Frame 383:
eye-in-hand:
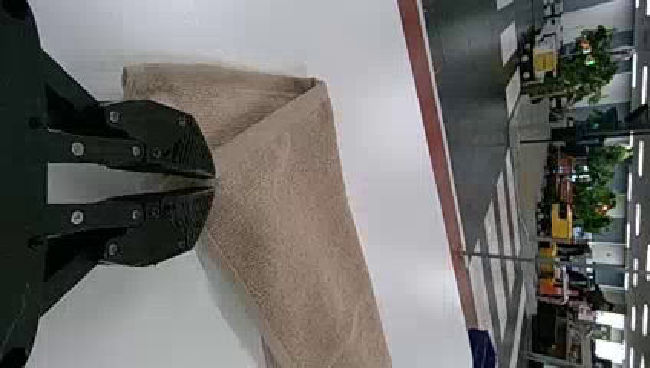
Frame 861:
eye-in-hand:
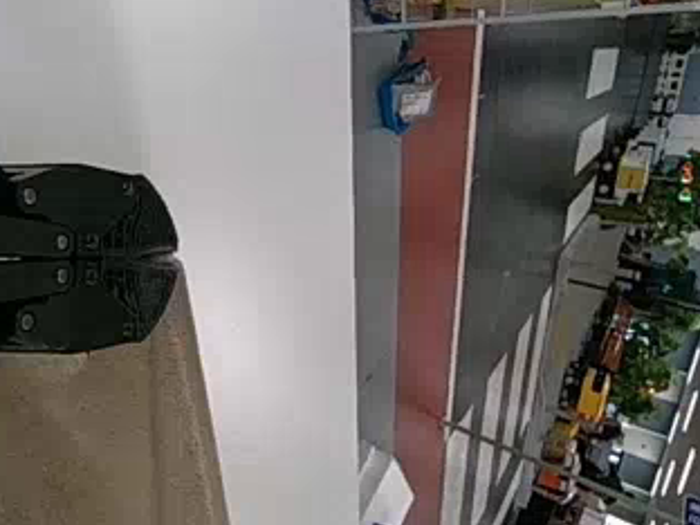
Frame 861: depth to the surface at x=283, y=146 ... 436 millimeters
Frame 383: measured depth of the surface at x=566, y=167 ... 11212 millimeters
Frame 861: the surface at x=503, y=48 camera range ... 3194 millimeters
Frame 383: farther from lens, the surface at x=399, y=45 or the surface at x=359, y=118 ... the surface at x=399, y=45
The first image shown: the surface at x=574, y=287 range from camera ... 8067 millimeters
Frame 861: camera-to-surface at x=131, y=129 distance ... 321 millimeters
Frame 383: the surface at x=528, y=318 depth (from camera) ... 7381 millimeters
